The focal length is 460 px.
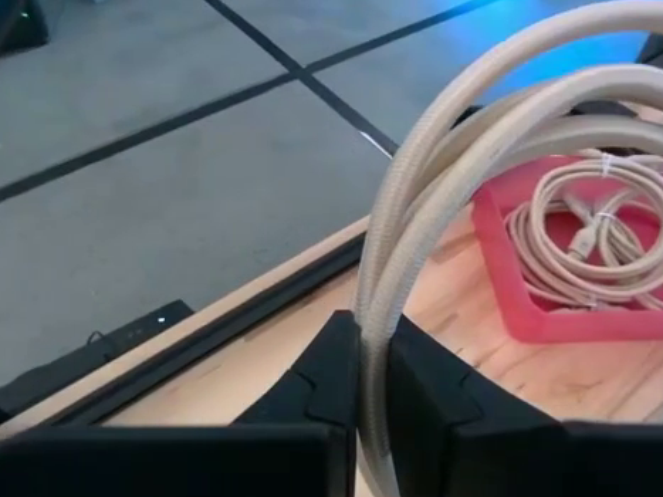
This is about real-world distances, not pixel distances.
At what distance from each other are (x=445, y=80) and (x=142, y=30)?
1.595 meters

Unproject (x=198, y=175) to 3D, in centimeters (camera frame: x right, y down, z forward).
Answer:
(-51.9, -28.4, 178.4)

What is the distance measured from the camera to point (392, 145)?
6.335ft

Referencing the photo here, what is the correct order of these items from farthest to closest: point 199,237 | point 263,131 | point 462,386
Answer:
point 263,131 > point 199,237 > point 462,386

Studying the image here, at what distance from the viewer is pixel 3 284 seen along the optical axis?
1.451 meters

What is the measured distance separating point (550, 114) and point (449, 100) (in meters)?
0.022

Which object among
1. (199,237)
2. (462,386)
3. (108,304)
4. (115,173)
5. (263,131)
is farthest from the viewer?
(263,131)

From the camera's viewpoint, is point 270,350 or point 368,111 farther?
point 368,111

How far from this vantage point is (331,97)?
2120mm

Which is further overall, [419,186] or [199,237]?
[199,237]

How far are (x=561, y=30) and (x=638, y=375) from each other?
1.355ft

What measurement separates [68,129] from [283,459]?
2.252m

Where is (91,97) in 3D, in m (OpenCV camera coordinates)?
(-1.087, -0.685, 2.067)

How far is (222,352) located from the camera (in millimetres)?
402

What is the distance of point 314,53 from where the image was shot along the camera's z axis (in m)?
2.341

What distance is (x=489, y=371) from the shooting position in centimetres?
40.3

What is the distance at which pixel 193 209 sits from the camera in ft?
5.489

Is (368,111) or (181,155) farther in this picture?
(368,111)

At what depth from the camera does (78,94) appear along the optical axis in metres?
2.072

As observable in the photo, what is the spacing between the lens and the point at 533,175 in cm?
48.4

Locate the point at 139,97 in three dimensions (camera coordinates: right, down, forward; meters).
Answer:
(-0.867, -0.684, 2.071)

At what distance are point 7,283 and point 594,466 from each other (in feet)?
5.829

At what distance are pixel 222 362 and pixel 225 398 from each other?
32mm
